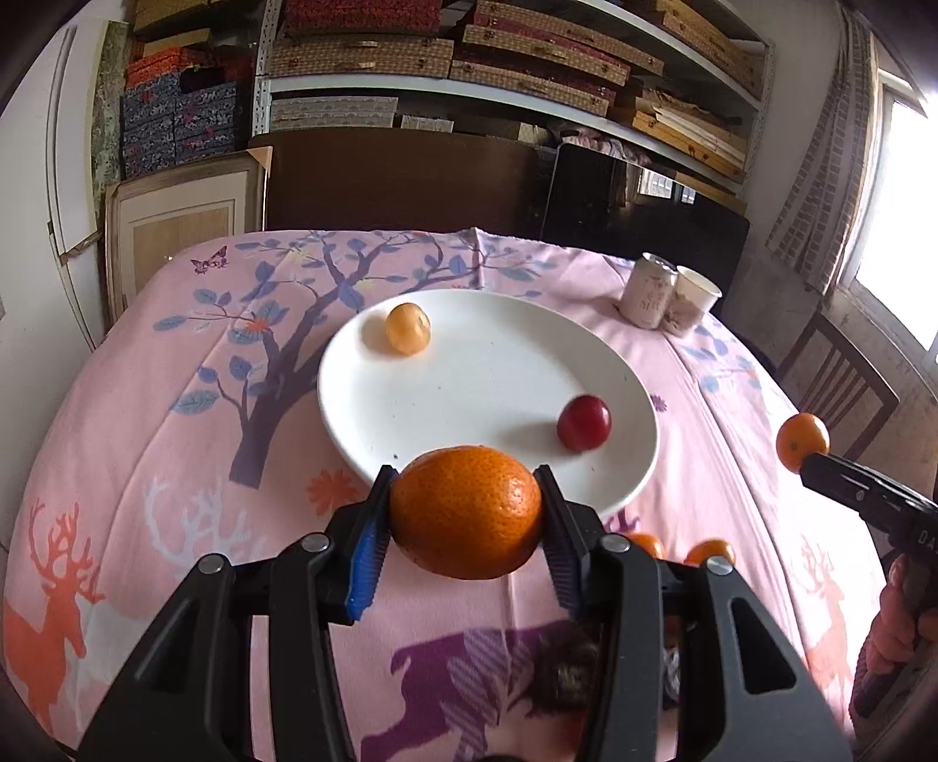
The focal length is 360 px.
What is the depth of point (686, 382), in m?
0.361
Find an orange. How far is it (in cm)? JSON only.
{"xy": [464, 517], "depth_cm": 8.6}
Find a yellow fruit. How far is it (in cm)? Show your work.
Position in the image: (408, 323)
Edge pixels: (407, 302), (407, 354)
Apparent size = 354 − 302 = 52 px
Real size ≈ 4.3 cm
Depth = focal length × real size ÷ apparent size = 360 × 4.3 ÷ 52 = 29.8 cm
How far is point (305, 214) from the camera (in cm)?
92.8
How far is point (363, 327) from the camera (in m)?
0.291
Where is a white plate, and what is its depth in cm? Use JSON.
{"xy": [503, 363], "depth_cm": 31.9}
